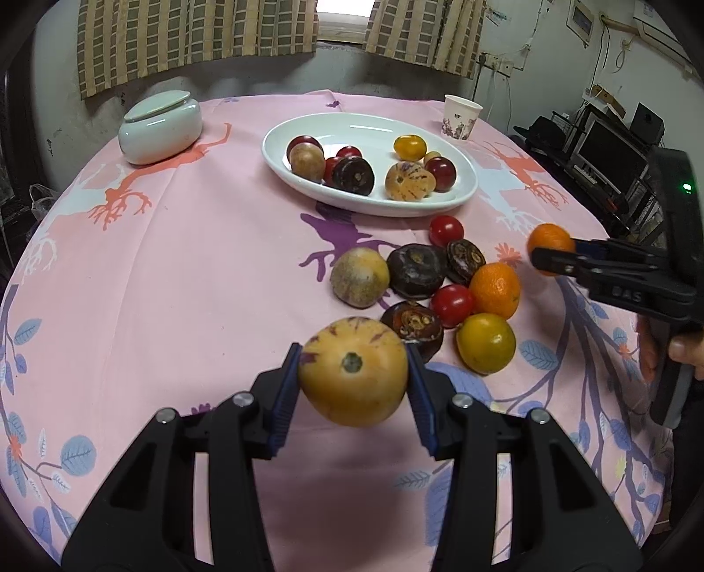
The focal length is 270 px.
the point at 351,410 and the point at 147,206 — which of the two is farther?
the point at 147,206

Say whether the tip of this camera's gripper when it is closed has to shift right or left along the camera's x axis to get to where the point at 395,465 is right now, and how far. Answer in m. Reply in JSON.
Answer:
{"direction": "right", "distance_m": 0.025}

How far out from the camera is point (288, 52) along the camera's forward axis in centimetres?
61.9

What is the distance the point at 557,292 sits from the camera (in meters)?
0.226

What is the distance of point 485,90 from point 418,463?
1405 mm

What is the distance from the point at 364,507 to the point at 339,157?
0.286 m

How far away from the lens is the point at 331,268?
0.203 m

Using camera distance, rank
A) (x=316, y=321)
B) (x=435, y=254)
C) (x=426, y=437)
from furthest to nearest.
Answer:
(x=435, y=254) → (x=316, y=321) → (x=426, y=437)

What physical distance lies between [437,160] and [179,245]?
10.80 inches

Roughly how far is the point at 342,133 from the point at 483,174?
0.726 ft

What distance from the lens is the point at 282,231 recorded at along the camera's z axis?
21.7cm

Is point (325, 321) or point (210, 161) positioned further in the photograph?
point (210, 161)

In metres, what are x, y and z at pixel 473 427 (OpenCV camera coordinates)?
(0.035, 0.042, 0.063)

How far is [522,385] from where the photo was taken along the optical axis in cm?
16.0

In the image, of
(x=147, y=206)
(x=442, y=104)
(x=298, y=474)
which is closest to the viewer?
(x=298, y=474)

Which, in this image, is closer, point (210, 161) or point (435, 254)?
point (435, 254)

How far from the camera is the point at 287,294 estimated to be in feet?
0.606

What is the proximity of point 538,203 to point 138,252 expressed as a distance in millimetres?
502

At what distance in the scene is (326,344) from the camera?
102 millimetres

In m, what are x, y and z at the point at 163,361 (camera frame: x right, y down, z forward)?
(-0.120, 0.053, 0.136)

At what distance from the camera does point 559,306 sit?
8.47 inches

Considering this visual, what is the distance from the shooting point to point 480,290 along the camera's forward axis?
0.177m

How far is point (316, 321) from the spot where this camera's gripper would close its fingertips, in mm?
50

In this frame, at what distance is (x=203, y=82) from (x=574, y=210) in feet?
3.797

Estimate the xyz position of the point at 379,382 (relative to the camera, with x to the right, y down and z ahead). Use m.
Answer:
(0.010, 0.038, 0.094)

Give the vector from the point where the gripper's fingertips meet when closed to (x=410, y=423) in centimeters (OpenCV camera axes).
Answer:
(3.5, 5.0, 1.0)

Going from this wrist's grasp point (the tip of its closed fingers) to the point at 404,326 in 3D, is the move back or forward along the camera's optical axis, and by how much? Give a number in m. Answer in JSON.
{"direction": "forward", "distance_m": 0.030}
